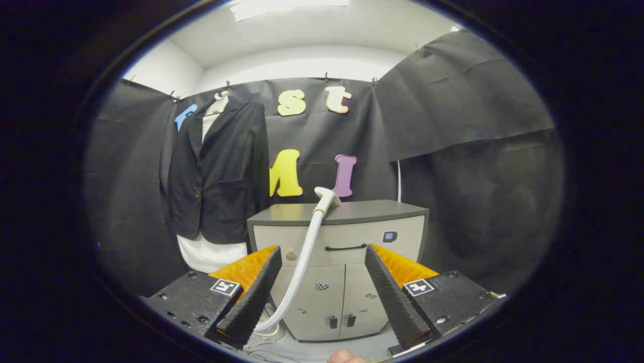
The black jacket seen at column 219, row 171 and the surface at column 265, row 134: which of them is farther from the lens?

the surface at column 265, row 134

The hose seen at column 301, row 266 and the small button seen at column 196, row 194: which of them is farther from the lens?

the small button

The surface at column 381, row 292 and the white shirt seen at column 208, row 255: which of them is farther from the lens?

the white shirt seen at column 208, row 255

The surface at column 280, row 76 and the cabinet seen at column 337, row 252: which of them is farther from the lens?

the surface at column 280, row 76

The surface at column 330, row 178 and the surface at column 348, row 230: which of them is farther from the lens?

the surface at column 330, row 178

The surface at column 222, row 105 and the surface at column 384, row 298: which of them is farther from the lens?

the surface at column 222, row 105

